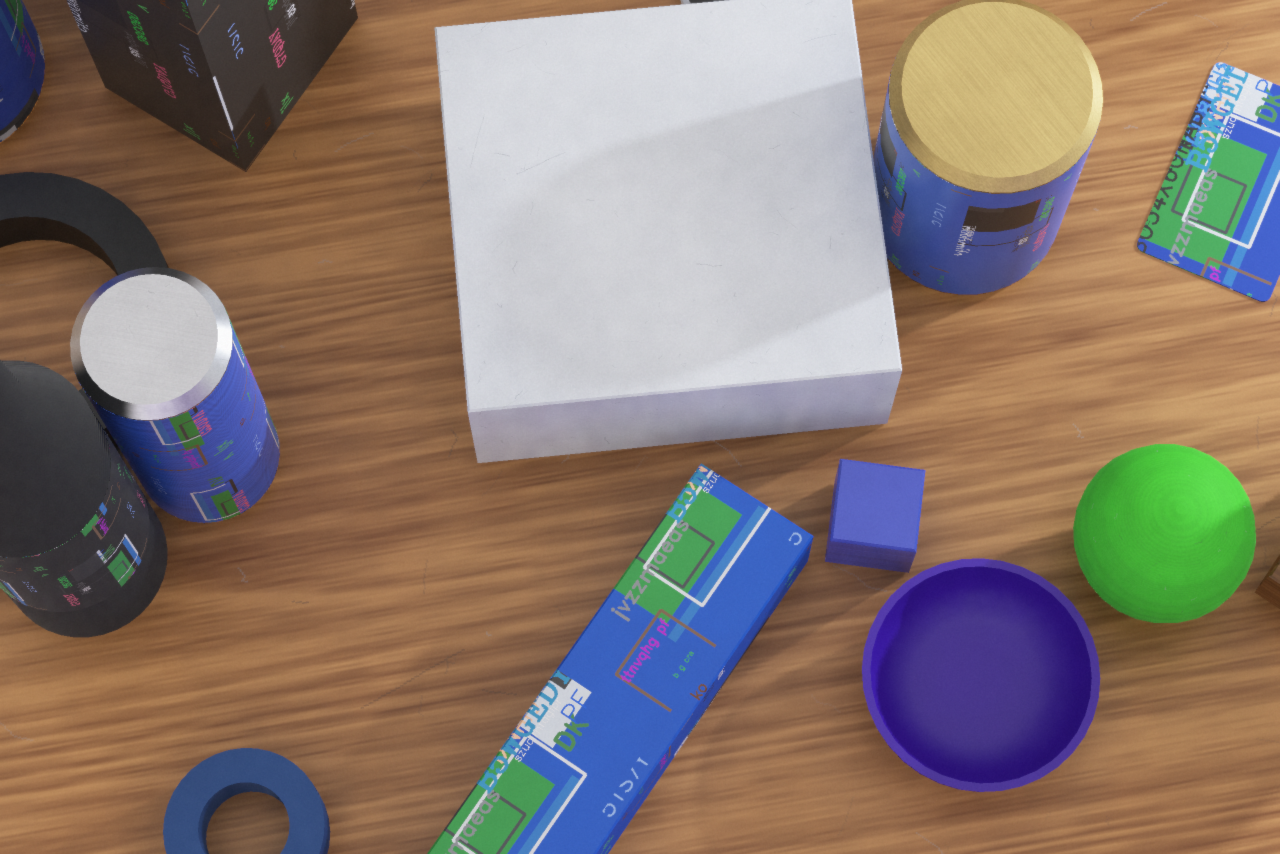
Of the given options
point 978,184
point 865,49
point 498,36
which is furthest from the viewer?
point 865,49

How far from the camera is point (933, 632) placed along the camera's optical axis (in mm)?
1009

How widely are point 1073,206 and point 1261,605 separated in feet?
0.552

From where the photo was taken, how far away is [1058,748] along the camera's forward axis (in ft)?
3.223

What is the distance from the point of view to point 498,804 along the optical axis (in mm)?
959

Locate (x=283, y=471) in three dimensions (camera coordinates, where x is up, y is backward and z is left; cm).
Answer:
(-1.7, -103.3, 13.2)

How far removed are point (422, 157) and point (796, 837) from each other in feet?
0.973

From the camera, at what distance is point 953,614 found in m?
1.010

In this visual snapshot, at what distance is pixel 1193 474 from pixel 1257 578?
73mm

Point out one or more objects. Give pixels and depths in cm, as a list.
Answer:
- box [665,227]: 99.4 cm
- can [983,143]: 95.3 cm

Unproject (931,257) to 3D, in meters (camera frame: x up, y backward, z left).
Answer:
(0.062, -1.021, -0.107)

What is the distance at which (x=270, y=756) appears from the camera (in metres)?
0.982

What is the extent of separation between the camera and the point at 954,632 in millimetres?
1011

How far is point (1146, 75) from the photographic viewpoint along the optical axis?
108.1 cm

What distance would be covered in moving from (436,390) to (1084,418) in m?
0.242

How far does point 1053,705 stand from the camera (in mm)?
998

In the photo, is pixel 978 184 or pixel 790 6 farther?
pixel 790 6

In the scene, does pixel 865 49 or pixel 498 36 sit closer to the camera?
pixel 498 36
